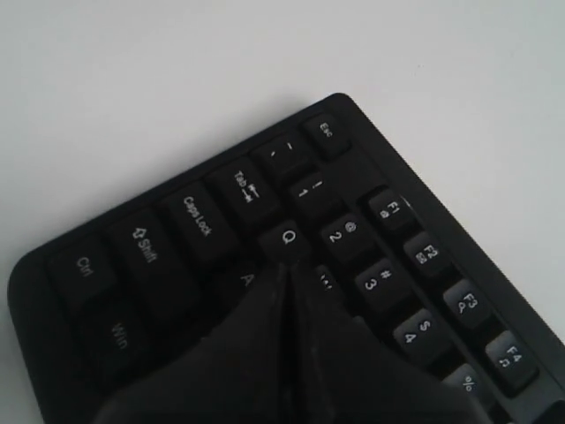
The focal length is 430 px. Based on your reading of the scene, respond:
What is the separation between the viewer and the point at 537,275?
17.1cm

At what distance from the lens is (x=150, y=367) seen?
127 millimetres

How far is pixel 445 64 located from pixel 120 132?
15.6 centimetres

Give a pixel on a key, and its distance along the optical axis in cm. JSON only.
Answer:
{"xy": [244, 281], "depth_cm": 13.9}

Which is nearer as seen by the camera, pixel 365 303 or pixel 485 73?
pixel 365 303

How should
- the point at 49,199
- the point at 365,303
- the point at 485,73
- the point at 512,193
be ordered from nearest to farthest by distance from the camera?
the point at 365,303 → the point at 49,199 → the point at 512,193 → the point at 485,73

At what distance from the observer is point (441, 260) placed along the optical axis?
0.145 metres

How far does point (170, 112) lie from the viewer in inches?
7.24

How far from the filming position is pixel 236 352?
0.070m

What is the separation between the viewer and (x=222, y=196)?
151mm

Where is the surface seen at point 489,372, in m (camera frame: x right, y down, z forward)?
(0.062, 0.054, 0.132)

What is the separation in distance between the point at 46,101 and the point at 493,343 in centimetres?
18.5

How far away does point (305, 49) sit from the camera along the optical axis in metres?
0.209

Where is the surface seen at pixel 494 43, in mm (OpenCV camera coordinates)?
(109, -77, 225)

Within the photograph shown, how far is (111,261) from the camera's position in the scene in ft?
0.458

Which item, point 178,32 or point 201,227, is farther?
point 178,32

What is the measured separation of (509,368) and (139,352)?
0.110 m

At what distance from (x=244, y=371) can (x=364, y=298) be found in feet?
0.267
